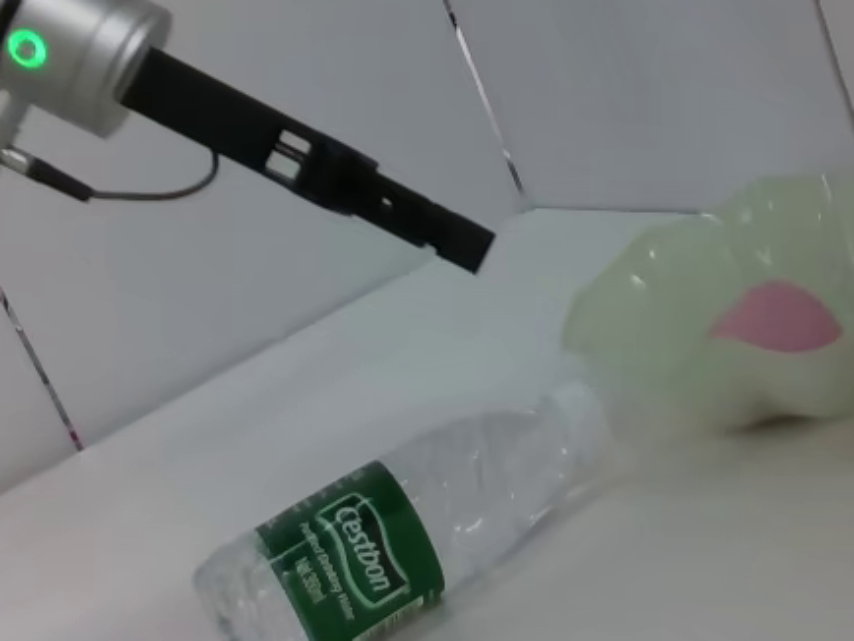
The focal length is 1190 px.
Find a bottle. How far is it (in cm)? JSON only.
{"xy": [335, 573], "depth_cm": 44.3}
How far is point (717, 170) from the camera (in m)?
0.808
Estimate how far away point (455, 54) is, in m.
1.004
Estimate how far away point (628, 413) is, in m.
0.584
